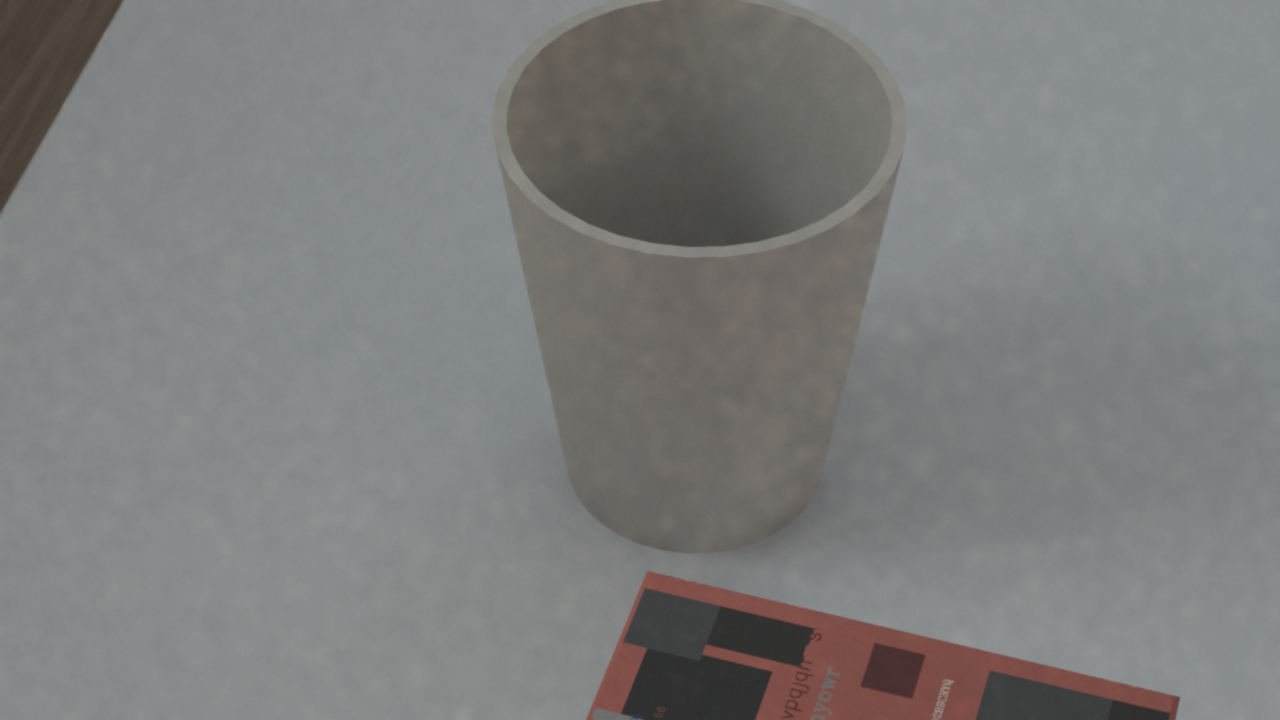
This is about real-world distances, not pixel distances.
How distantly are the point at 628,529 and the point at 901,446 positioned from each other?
0.229ft

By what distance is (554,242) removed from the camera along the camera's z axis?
0.55 metres

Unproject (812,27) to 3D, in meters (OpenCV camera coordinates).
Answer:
(0.037, -0.071, 0.588)

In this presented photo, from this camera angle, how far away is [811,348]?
0.57 m

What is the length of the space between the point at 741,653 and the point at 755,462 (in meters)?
0.24

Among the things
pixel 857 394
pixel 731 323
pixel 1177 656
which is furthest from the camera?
pixel 857 394

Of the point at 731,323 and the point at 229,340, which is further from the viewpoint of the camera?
the point at 229,340

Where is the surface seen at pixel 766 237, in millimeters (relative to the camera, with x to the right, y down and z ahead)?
(29, -28, 627)

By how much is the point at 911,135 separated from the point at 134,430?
21.6cm

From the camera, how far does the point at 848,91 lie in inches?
23.13

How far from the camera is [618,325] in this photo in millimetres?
558

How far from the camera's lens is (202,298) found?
67.6 cm

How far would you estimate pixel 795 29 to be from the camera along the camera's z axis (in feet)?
1.94

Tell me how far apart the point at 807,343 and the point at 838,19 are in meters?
0.21

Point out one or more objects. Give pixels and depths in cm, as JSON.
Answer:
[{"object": "cup", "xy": [697, 335], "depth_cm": 55.5}]

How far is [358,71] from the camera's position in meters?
0.74

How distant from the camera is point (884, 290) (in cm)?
67.7

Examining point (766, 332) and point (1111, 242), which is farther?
point (1111, 242)
